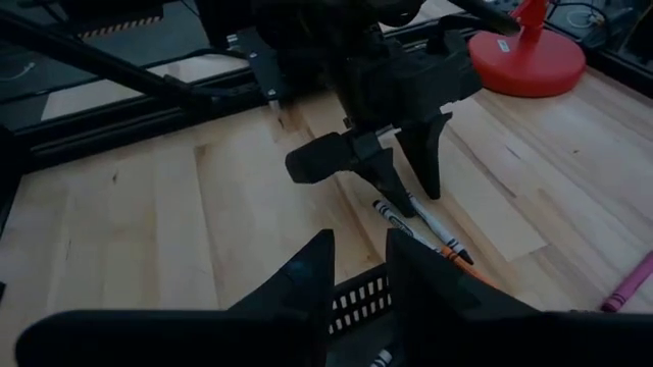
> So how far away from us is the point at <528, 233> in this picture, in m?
That's 0.287 m.
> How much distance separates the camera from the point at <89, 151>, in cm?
It's roughly 39.2 cm from the lens.
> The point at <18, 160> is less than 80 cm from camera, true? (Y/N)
Y
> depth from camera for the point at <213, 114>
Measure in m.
Looks like 0.421 m.
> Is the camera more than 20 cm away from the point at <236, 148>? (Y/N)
Y
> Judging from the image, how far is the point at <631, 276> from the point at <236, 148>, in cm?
About 38.2 cm apart.
